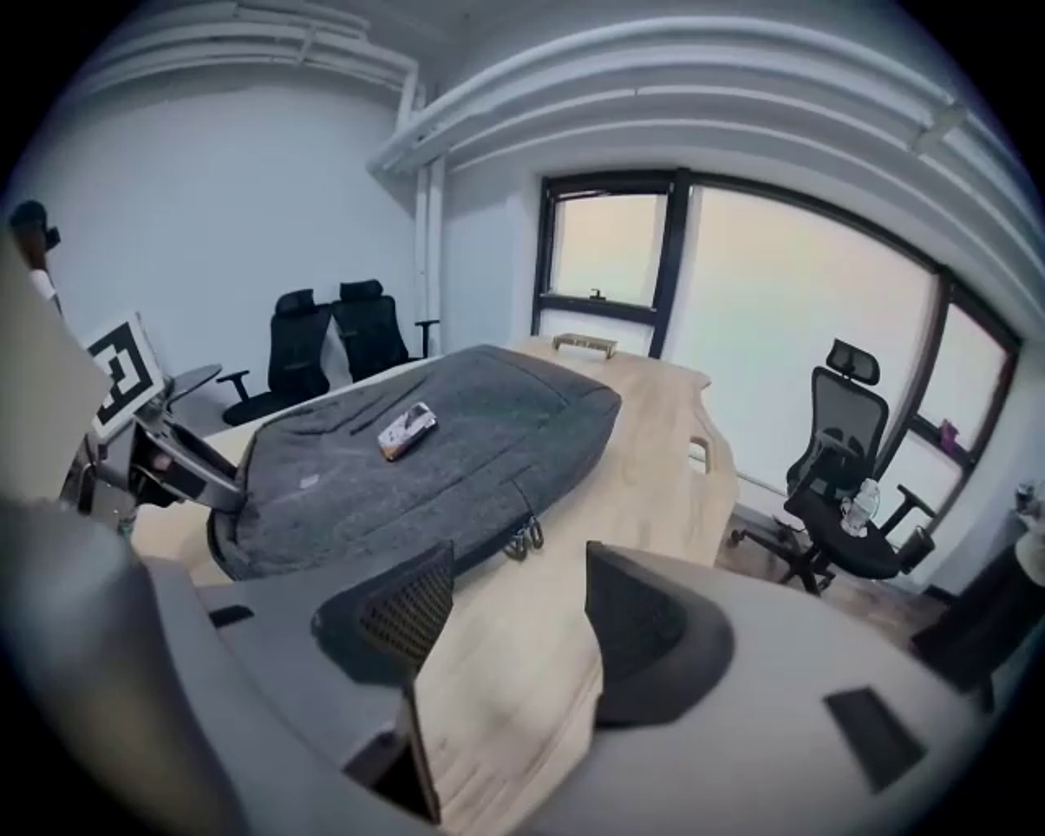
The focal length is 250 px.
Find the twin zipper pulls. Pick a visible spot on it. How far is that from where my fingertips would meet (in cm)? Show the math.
Where the fingertips would meet: at (504, 541), depth ≈ 10.7 cm
Twin zipper pulls: at (524, 534), depth ≈ 18.8 cm
Ahead = object depth - fingertip depth = 18.8 - 10.7 = 8.1 cm
Right of the fingertips ≈ 1.1 cm
Down from the fingertips ≈ 3.5 cm
Distance = √(ahead² + right² + down²) = √(8.1² + 1.1² + 3.5²) = 8.9 cm
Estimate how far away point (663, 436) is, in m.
0.375
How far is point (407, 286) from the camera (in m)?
1.788
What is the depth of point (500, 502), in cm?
18.9
